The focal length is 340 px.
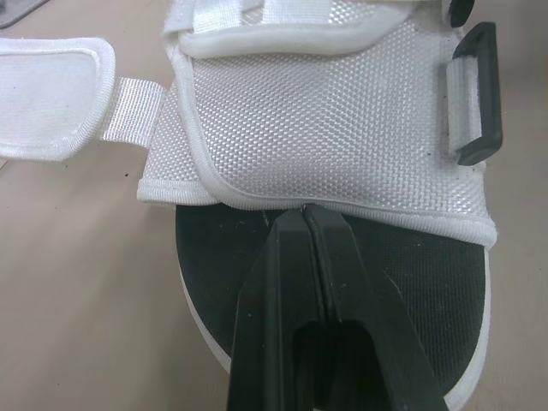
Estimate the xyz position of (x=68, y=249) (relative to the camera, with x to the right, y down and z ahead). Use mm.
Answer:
(-98, 21, 158)

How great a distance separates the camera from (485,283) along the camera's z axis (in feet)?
0.285

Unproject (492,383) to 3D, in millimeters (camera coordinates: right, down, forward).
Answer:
(58, 47, 89)

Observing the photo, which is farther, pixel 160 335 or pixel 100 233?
pixel 100 233

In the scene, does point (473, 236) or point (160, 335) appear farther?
point (160, 335)

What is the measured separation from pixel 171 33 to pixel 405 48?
3.04 inches

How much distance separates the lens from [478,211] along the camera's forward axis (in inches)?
3.30

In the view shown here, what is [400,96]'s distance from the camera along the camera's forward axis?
0.312ft

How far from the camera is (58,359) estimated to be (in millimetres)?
128

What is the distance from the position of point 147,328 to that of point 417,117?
0.116 metres

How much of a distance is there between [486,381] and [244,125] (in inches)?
3.80

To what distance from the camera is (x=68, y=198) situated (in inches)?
6.84

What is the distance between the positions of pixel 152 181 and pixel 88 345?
0.235 feet

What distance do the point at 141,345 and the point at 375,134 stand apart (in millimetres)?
107

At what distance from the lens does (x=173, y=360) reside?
11.4 cm

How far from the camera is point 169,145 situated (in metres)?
0.112

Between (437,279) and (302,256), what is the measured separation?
4.5 centimetres

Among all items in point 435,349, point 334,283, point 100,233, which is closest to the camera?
point 334,283

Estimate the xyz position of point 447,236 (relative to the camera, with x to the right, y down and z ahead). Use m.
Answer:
(0.045, 0.008, 0.087)

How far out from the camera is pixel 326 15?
0.098 meters

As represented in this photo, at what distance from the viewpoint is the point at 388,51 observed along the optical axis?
99 millimetres

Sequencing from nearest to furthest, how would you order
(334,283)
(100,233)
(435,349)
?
(334,283) → (435,349) → (100,233)

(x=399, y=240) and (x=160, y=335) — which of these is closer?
(x=399, y=240)
